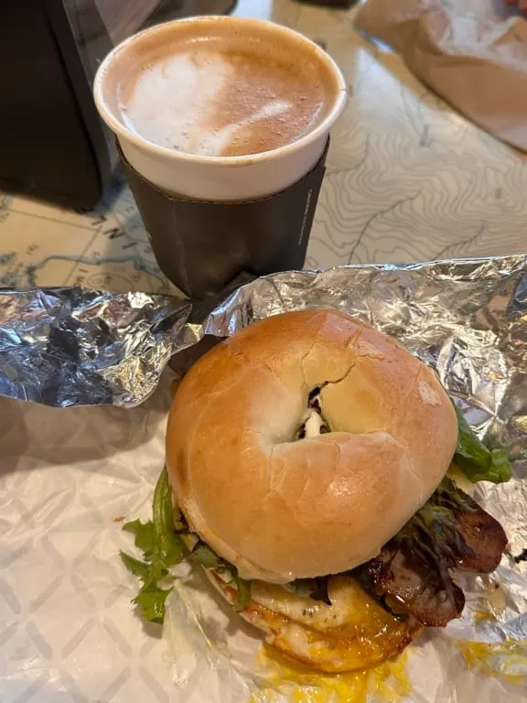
**Question:** Nearer to camera: the bagel near (309, 480), or the cardboard cup sleeve near (227, 232)?
**Answer:** bagel

**Question:** How far is the white paper cup near (218, 168) from where the picture was taken (m)?
**Answer:** 0.326

**Question:** Between the spot at (310, 562) and the spot at (102, 514), which is at greater depth?
**Answer:** spot at (102, 514)

**Question:** Depth to the coffee foam swirl near (222, 94), please. In m, please.
**Answer:** 0.359

**Question:** what is distance of the spot at (155, 62) to the camera
In m, please.
**Answer:** 0.366

**Question:** distance from the cardboard cup sleeve near (227, 232) to the coffee foam swirl near (222, 94) (m)?
**Answer:** 0.053

**Question:** quick q: the spot at (237, 125) under 0.2 m from the cam?
**Answer:** nope

